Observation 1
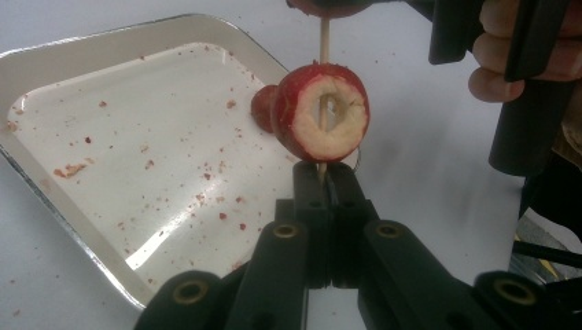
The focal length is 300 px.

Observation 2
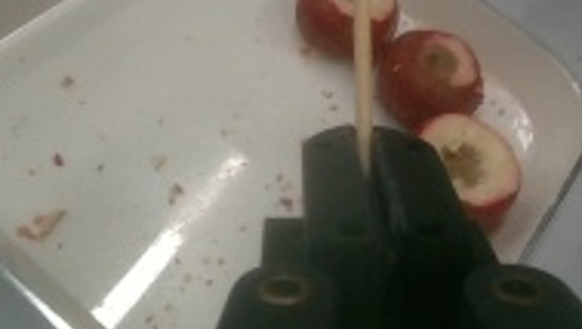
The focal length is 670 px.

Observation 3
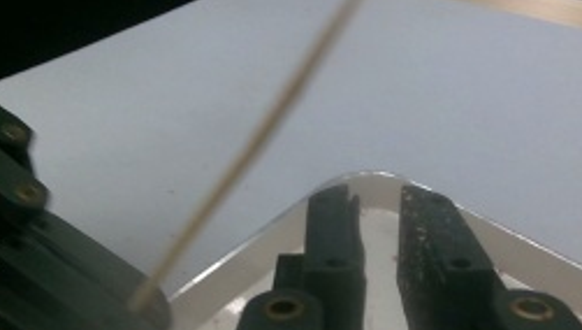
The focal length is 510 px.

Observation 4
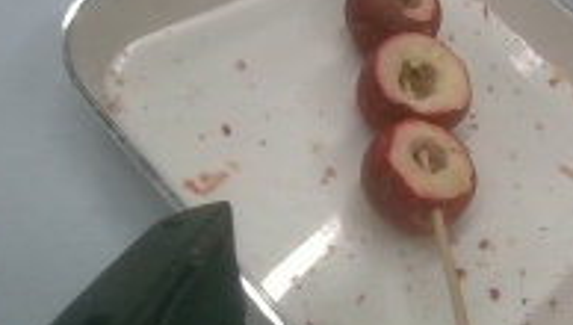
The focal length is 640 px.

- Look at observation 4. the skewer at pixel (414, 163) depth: 15.8 centimeters
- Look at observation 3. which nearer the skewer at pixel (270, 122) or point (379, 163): point (379, 163)
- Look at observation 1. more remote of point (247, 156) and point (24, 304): point (247, 156)
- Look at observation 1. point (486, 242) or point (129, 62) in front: point (129, 62)
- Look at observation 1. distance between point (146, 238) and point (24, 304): 4.3 centimeters
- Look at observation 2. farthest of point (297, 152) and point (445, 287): point (297, 152)
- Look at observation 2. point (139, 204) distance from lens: 16.5 centimeters
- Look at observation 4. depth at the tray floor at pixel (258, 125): 18.2 centimeters
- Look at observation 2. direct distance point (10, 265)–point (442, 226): 10.0 centimeters
